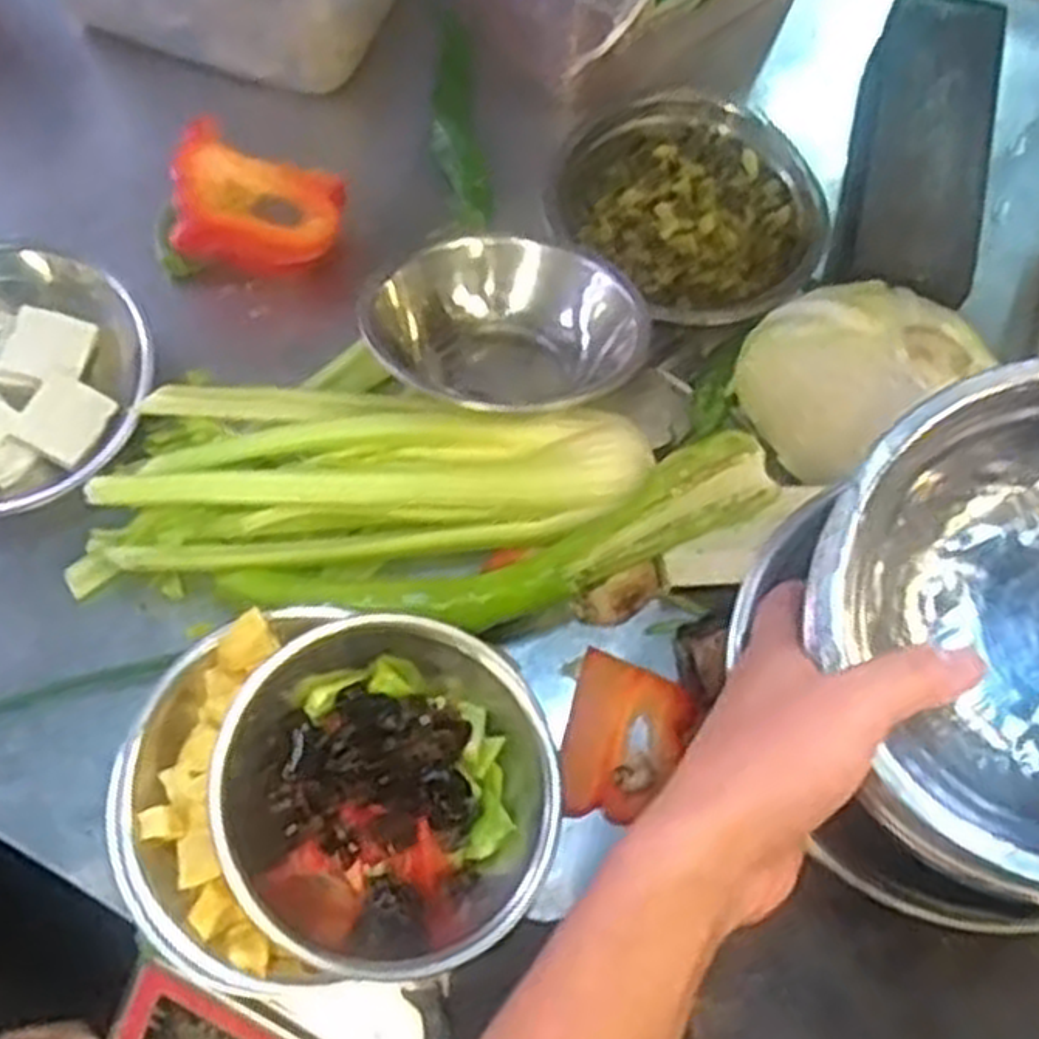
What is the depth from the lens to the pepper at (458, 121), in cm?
71.5
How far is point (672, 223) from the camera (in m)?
0.66
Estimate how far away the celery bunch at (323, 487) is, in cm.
60.7
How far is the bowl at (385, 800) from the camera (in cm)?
50.8
